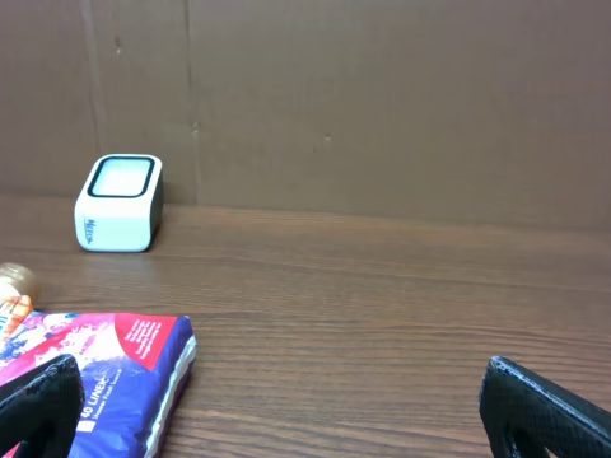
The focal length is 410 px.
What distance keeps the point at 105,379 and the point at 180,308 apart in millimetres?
160

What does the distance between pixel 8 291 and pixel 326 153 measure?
413 millimetres

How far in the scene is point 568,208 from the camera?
620 millimetres

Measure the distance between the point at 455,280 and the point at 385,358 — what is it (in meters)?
0.17

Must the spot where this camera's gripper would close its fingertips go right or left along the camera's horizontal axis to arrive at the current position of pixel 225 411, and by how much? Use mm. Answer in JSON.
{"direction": "left", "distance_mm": 52}

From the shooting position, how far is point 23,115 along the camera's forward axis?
572 millimetres

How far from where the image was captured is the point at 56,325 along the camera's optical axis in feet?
0.93

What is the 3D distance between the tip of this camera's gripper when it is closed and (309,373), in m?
0.26

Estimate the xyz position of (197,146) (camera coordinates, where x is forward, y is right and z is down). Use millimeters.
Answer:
(589, -156, -119)

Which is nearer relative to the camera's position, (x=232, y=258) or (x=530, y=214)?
(x=232, y=258)

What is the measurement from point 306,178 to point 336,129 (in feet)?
0.28

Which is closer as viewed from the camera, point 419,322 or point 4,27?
point 419,322

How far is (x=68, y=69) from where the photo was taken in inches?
21.33

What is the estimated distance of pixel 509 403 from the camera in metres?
0.09

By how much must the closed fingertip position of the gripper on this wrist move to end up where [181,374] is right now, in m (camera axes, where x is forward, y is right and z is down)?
(0.192, -0.082, 0.069)

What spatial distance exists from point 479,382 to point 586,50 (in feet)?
1.43

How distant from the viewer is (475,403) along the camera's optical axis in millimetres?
324

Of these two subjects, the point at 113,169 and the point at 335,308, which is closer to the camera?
the point at 335,308

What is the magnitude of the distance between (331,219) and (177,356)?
36.8 cm

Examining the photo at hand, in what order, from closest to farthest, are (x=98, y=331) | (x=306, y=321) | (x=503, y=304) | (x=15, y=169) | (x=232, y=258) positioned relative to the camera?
(x=98, y=331), (x=306, y=321), (x=503, y=304), (x=232, y=258), (x=15, y=169)

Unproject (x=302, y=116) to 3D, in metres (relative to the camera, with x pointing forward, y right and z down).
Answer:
(0.566, -0.005, -0.154)

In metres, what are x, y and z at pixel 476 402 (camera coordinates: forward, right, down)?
(0.325, 0.131, 0.134)

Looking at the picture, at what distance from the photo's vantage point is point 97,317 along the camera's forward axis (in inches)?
11.53

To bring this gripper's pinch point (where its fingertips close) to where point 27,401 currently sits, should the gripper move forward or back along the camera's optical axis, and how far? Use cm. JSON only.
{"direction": "back", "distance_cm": 2.2}

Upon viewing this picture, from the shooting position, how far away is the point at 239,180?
61.2cm

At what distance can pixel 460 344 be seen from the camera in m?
0.39

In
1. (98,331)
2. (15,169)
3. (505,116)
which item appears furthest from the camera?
(15,169)
